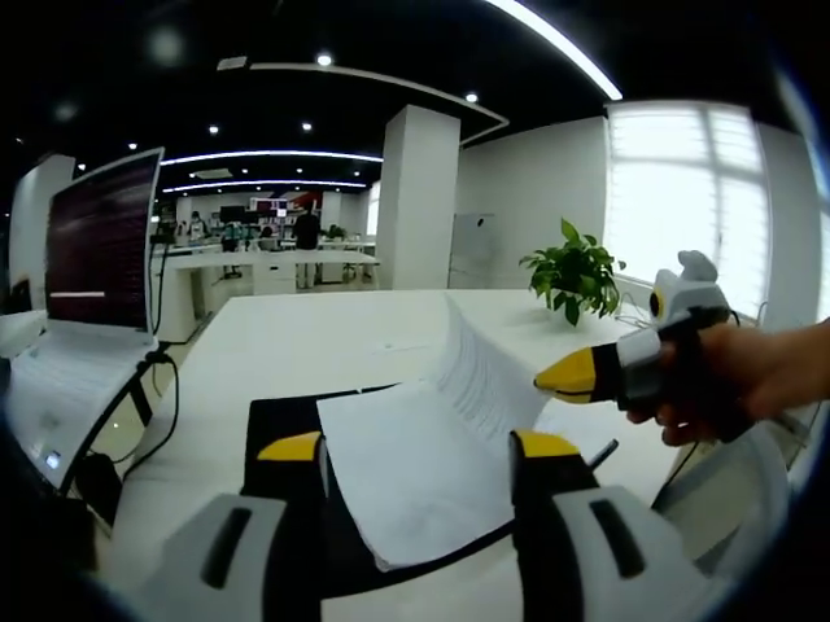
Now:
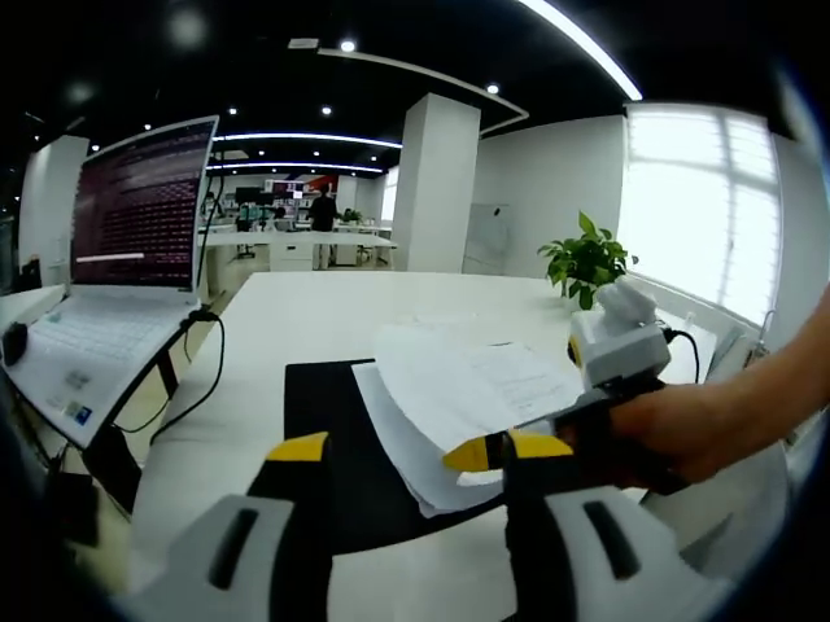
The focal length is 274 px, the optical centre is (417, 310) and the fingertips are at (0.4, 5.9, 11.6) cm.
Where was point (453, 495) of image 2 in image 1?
[417, 545]
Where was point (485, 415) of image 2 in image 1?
[454, 454]
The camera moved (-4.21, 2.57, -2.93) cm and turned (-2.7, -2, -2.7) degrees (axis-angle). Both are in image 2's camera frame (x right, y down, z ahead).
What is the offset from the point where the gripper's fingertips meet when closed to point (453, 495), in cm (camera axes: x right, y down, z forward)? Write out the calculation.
Same point in image 1: (417, 545)
Lens distortion: too large to triangulate
Depth: about 22.1 cm
Right of the camera: about 3.5 cm
Down from the camera: about 18.0 cm
From the fingertips = (right, down, depth) - fingertips = (3.5, 18.0, 22.1) - (0.4, 5.9, 11.6) = (3.1, 12.1, 10.5) cm
Between the fingers? no
